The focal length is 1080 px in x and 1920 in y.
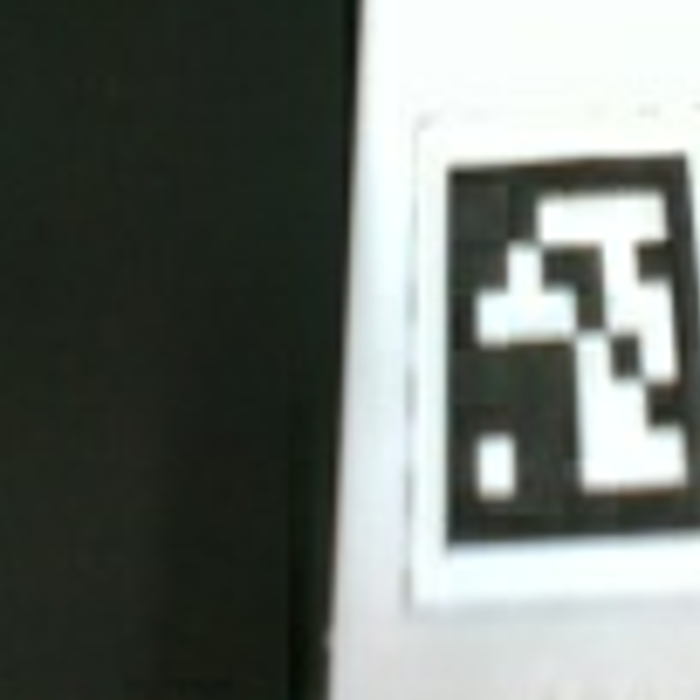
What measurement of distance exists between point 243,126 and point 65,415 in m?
0.029

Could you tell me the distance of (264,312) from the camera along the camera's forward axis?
130 millimetres

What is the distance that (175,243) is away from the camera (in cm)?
13.5

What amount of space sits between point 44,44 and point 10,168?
0.039 ft

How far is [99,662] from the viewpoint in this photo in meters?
0.118

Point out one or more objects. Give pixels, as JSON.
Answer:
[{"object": "white leg block", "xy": [579, 298]}]

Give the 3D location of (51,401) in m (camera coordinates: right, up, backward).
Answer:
(-0.033, -0.003, -0.130)

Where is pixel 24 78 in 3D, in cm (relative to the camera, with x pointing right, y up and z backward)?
(-4.2, 2.0, -14.8)

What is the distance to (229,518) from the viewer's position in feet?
0.399

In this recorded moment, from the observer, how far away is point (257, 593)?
0.118 m

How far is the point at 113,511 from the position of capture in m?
0.124

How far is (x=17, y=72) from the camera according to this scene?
14.8cm

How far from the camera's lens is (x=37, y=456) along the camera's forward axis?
12.8cm
